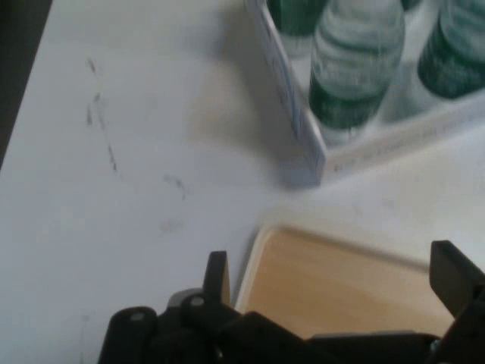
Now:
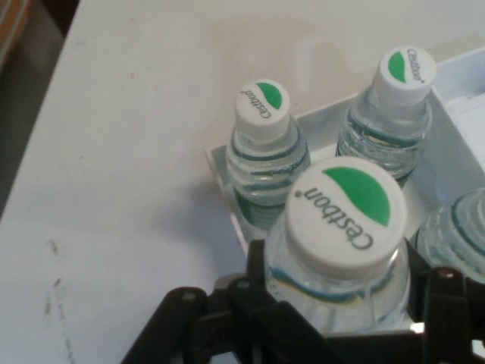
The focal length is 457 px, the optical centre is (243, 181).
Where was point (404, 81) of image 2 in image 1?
out of view
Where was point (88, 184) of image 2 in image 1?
[118, 10]
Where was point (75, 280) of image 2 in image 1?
[113, 95]
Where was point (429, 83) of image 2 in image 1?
out of view
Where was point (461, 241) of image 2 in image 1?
out of view
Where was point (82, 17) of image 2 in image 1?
out of view
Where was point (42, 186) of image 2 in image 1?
[75, 12]
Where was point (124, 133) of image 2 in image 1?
out of view
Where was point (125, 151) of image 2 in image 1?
out of view
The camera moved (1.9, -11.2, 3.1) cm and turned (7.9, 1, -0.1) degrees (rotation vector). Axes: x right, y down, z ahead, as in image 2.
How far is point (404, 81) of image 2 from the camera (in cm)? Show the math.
Same point in image 1: out of view, so can't triangulate
Estimated depth ≈ 26.6 cm
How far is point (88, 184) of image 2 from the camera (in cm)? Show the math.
Same point in image 1: (118, 10)
Lens distortion: small
Corrected for the turn = (118, 10) rotated by (-7.9, -1, 0.1) degrees = (115, 78)
Parallax in y = 78 - 184 = -106 px
Pixels from centre = 78 - 181 = -103 px
Depth = (focal length · move down - pixels from centre · move ahead) / parallax = (457 · (-11.2) - (-103) · 3.1) / (-106) = (-5118.4 - (-319.3)) / (-106) = -4799.1 / (-106) = 45.3 cm
